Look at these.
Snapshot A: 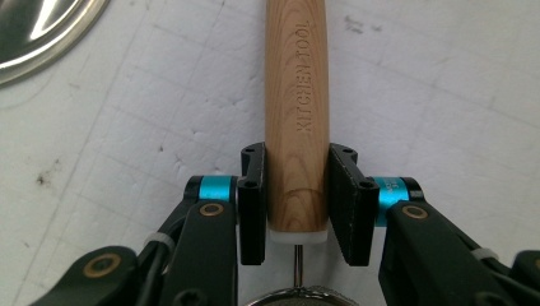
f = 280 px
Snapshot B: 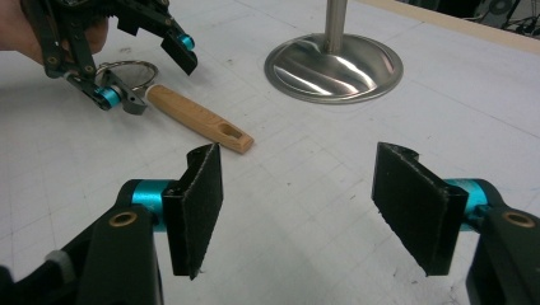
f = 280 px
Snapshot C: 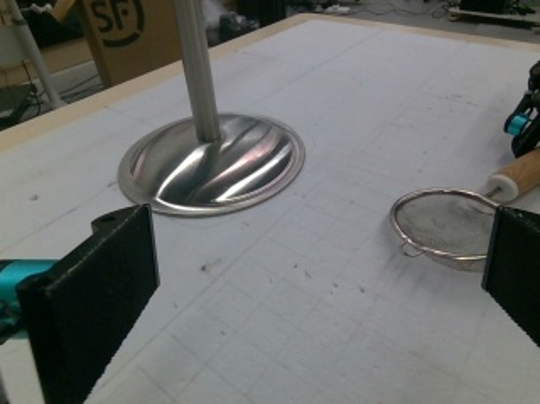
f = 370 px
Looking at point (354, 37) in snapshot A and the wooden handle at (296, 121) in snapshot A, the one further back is point (354, 37) in snapshot A.
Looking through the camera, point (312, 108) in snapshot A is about eight centimetres away.
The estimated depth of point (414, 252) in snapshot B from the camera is eight centimetres.
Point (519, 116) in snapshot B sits twenty-three centimetres from the camera.
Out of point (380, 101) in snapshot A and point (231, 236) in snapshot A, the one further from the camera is point (380, 101) in snapshot A.
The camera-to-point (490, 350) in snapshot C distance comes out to sixteen centimetres.
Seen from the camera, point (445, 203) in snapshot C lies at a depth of twenty-four centimetres.
